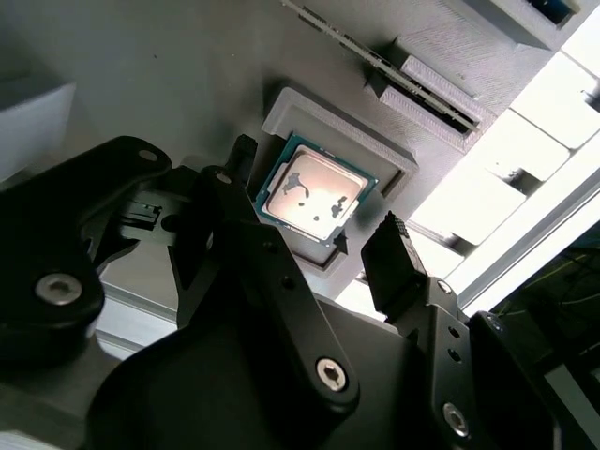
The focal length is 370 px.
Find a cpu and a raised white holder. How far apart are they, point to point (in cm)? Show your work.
Cpu: pixel (314, 191), depth ≈ 14.2 cm
Raised white holder: pixel (323, 108), depth ≈ 12.9 cm
Gap in the image plane ≈ 2.8 cm
Depth gap = 14.2 - 12.9 = 1.3 cm
Total distance = sqrt(gap in the image plane^2 + depth gap^2) = sqrt(2.8^2 + 1.3^2) = 3.1 cm
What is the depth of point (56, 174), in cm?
8.2
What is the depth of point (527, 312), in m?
1.335
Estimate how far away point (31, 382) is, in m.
0.054
